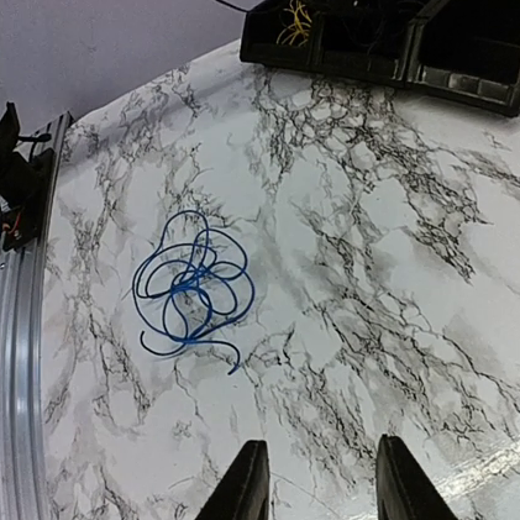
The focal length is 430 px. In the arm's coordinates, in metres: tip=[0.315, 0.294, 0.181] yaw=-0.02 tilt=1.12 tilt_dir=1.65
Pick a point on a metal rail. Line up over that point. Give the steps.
Metal rail: at (6, 483)
Going straight down, the gripper lands at: (381, 495)
Error right in the image ≈ -0.333 m
Error up in the image ≈ -0.020 m, after correcting for the viewing angle (in raw pixels, the point is above the landing spot)
Image right, in the arm's axes = (cos(yaw), sin(yaw)) = (cos(-0.02), sin(-0.02)) = (1.000, -0.020)
Image up, in the arm's axes = (-sin(yaw), cos(yaw)) = (0.020, 1.000)
Move = error right × image right + error up × image up = -0.333 × (1.000, -0.020) + (-0.020) × (0.020, 1.000) = (-0.333, -0.013) m
New position = tip + move = (0.315, 0.294) + (-0.333, -0.013) = (-0.018, 0.281) m
Length of the move = √((-0.333)² + (-0.013)²) = 0.333 m
Already lined up (within 0.02 m)? 0.333 ≥ 0.02, so no
